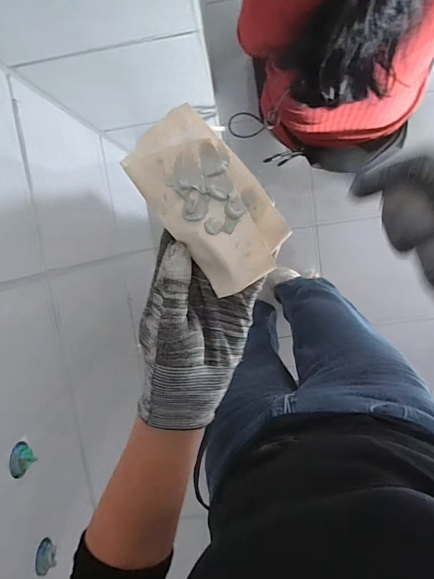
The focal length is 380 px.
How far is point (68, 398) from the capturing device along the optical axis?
67.1 centimetres

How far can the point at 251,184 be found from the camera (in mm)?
256

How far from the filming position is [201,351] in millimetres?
263

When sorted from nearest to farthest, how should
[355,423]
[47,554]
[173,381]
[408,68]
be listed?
1. [173,381]
2. [355,423]
3. [47,554]
4. [408,68]

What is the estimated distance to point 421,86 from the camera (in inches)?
32.12

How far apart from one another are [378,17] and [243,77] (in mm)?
994

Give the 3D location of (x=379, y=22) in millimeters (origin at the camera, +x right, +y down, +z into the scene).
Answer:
(230, -378, 524)

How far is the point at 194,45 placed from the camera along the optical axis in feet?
2.515

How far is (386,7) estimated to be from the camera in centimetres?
50.2

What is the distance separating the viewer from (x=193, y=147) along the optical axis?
0.248m

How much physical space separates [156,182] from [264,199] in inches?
2.91

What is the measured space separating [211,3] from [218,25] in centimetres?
6.7

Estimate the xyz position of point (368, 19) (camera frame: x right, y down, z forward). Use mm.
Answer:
(212, -376, 515)

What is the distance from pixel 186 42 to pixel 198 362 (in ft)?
2.465

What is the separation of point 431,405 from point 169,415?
1.251 ft

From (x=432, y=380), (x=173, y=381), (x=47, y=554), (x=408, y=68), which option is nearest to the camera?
(x=173, y=381)

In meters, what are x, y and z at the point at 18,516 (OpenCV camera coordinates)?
(-0.267, 0.306, 0.527)

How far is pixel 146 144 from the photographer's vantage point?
24.9 cm

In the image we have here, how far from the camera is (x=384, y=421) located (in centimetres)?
42.1

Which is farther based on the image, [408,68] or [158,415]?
[408,68]

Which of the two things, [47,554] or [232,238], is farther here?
[47,554]

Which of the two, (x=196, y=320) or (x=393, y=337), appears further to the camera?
(x=393, y=337)

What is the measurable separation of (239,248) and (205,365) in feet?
0.279
